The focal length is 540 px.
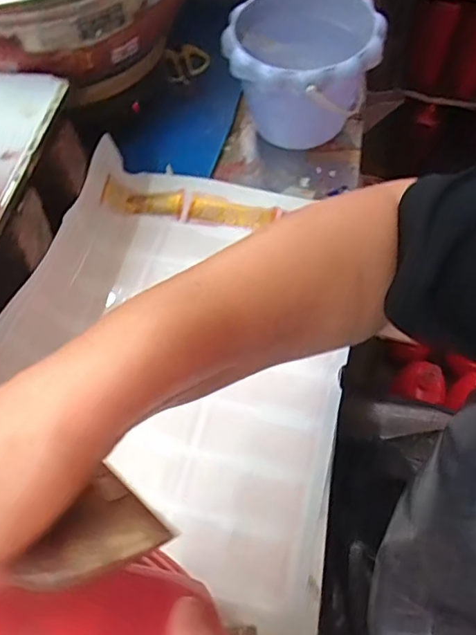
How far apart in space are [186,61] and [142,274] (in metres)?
0.34

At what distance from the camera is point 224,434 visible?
17.61 inches

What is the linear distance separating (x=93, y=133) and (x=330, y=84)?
0.800 feet

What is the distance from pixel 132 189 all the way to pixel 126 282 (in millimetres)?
130

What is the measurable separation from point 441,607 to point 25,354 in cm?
37.3

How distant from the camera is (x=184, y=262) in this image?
0.55 meters

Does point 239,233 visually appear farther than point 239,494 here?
Yes

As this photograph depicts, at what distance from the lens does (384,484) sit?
1.364ft

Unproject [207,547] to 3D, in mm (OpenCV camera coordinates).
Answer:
(-23, 177, 406)

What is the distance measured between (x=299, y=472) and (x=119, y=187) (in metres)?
0.36

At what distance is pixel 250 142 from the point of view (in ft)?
2.12

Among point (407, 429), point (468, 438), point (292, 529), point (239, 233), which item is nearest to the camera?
point (468, 438)

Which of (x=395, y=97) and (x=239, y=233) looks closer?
(x=239, y=233)

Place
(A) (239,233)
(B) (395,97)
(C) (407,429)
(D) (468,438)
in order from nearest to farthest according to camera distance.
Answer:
(D) (468,438)
(C) (407,429)
(A) (239,233)
(B) (395,97)

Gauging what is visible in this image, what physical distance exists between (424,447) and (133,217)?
0.37 meters

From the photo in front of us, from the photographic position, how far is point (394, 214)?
308 mm

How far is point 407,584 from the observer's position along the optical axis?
10.73 inches

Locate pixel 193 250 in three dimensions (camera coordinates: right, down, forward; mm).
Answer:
(-46, -67, 562)

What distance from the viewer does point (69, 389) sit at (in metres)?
0.20

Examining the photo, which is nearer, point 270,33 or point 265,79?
point 265,79

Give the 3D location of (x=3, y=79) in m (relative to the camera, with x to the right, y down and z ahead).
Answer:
(-0.212, -0.213, 0.504)

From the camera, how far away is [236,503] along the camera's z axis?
42.5 cm

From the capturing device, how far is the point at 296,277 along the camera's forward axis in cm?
26.6
